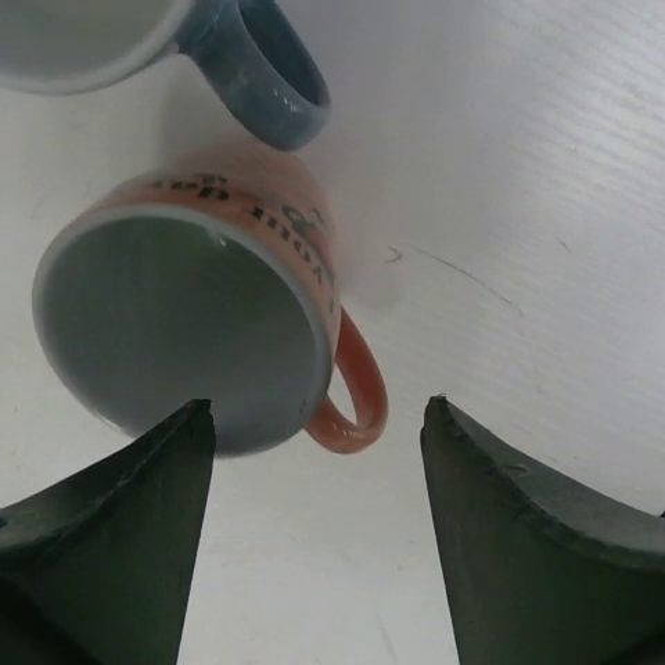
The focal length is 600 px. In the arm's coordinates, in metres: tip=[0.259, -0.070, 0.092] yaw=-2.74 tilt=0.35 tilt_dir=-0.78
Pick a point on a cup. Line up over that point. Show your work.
Cup: pixel (54, 47)
Going straight down, the gripper lands at: (317, 409)
Error right in the picture ≈ -0.044 m
Error up in the picture ≈ 0.083 m
Picture right, in the arm's axes = (cos(yaw), sin(yaw)) = (cos(-2.74), sin(-2.74)) = (-0.920, -0.391)
Picture up, in the arm's axes = (-sin(yaw), cos(yaw)) = (0.391, -0.920)
Move = error right × picture right + error up × picture up = -0.044 × (-0.920, -0.391) + 0.083 × (0.391, -0.920) = (0.073, -0.059) m
Target = tip + move = (0.259, -0.070) + (0.073, -0.059) = (0.332, -0.129) m
Length of the move = √(0.073² + (-0.059)²) = 0.094 m
Lined up before the move (within 0.02 m)? 0.094 ≥ 0.02, so no
